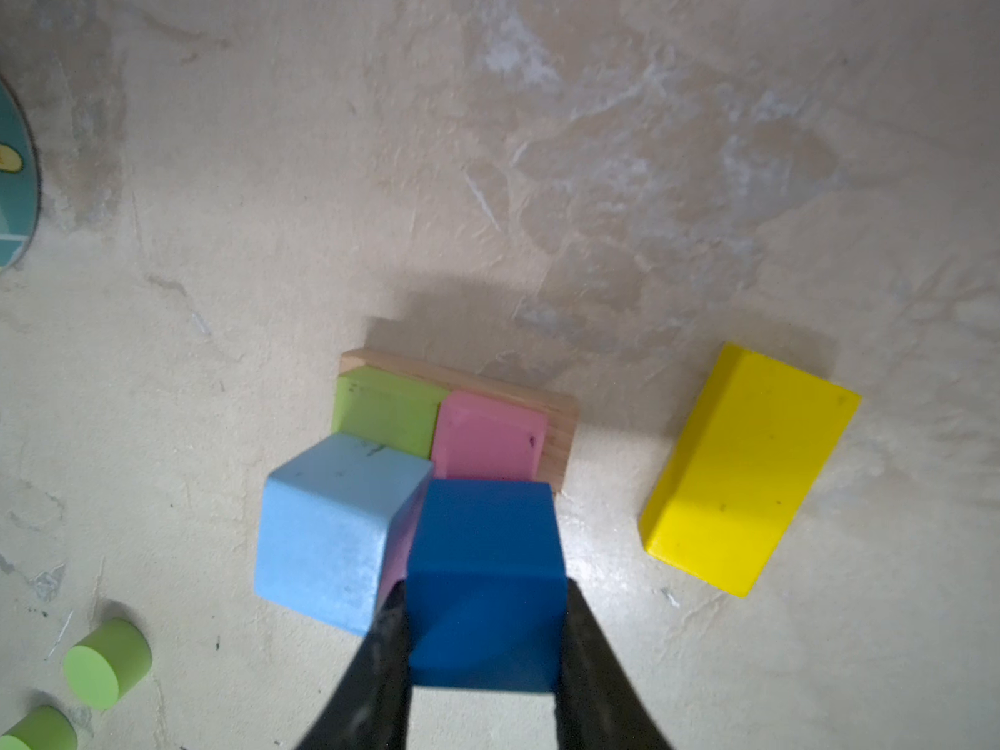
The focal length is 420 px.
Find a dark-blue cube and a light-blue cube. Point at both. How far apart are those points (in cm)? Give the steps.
Dark-blue cube: at (482, 570), depth ≈ 7.9 cm
Light-blue cube: at (337, 527), depth ≈ 8.9 cm
Offset in the image plane ≈ 3.1 cm
Depth offset = 8.9 - 7.9 = 1.0 cm
Total distance = √(offset in the image plane² + depth offset²) = √(3.1² + 1.0²) = 3.3 cm
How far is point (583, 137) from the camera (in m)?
0.121
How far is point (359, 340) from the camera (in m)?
0.147
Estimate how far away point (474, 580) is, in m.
0.079
